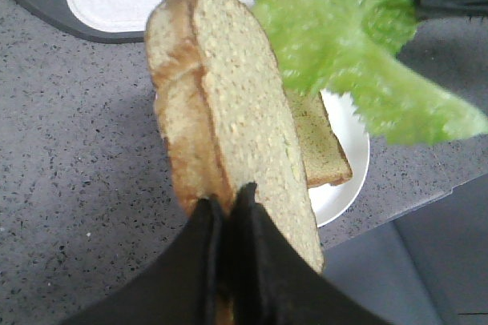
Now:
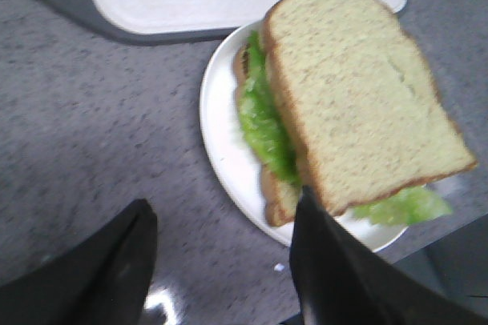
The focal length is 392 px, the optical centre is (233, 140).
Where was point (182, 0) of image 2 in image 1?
[147, 5]
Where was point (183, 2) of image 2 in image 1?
[149, 7]
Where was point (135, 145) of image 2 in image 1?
[95, 129]
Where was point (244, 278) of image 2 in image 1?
hidden
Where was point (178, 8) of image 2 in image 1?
[143, 12]
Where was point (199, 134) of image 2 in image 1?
[156, 122]
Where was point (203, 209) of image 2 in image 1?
[156, 187]
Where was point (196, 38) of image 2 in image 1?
hidden
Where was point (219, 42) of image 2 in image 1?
hidden
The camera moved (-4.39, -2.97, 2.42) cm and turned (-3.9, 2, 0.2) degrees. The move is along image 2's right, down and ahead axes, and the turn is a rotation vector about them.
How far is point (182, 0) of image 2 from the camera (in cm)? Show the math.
Match in image 1: (147, 5)
Lens distortion: small
Without the rotation = (147, 5) rotated by (3.9, -2, -0.2) degrees = (130, -27)
Shift in x = 130 - 182 = -52 px
Pixels from centre = 130 - 233 = -103 px
Depth = (focal length × move right - pixels from centre × move ahead) / shift = (392 × (-4.39) - (-103) × 2.42) / (-52) = (-1720.88 - (-249.26)) / (-52) = -1471.62 / (-52) = 28.3 cm
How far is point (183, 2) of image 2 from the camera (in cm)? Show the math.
Match in image 1: (149, 7)
Lens distortion: small
Without the rotation = (149, 7) rotated by (3.9, -2, -0.2) degrees = (132, -24)
Shift in x = 132 - 183 = -51 px
Pixels from centre = 132 - 233 = -101 px
Depth = (focal length × move right - pixels from centre × move ahead) / shift = (392 × (-4.39) - (-101) × 2.42) / (-51) = (-1720.88 - (-244.42)) / (-51) = -1476.46 / (-51) = 29.0 cm
